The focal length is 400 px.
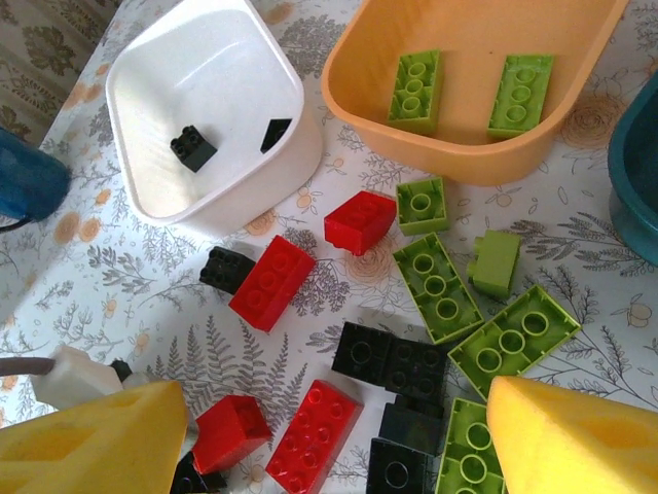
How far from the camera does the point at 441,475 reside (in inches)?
8.09

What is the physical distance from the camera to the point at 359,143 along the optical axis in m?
0.331

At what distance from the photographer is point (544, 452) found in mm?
70

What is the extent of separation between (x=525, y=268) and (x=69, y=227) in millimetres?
458

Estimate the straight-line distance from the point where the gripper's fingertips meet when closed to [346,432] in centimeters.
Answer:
17.1

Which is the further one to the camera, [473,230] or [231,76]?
[231,76]

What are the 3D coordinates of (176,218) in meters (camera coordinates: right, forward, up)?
(-0.111, 0.287, 0.020)

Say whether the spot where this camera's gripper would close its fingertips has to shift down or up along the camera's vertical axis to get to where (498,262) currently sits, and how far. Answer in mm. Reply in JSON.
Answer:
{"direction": "up", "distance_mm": 26}

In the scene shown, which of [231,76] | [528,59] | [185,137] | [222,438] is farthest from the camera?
[231,76]

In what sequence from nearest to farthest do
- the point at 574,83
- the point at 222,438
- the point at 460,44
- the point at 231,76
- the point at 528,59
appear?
the point at 574,83
the point at 222,438
the point at 528,59
the point at 460,44
the point at 231,76

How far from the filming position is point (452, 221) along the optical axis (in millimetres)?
276

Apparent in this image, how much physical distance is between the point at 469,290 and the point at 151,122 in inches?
14.13

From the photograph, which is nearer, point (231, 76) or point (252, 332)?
point (252, 332)

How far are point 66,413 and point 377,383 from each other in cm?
18.4

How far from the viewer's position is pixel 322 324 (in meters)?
0.287

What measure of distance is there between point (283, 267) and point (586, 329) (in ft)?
0.635

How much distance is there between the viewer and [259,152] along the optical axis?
0.365 metres

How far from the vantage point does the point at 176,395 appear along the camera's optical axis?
89mm

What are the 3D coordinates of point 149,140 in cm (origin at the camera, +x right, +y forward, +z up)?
(-18.0, 39.4, 10.5)

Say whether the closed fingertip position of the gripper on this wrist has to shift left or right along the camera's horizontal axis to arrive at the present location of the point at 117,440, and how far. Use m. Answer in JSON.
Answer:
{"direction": "left", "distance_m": 0.037}

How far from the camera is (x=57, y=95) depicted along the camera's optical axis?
2.006ft

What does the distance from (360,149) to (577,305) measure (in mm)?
191

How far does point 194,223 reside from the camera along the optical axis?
0.300 m

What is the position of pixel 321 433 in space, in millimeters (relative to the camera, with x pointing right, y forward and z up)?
(-6, 239, -112)

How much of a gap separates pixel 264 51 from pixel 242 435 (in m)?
0.355

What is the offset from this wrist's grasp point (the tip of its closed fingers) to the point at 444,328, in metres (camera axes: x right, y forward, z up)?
(0.065, 0.144, -0.013)

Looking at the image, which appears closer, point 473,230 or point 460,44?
point 473,230
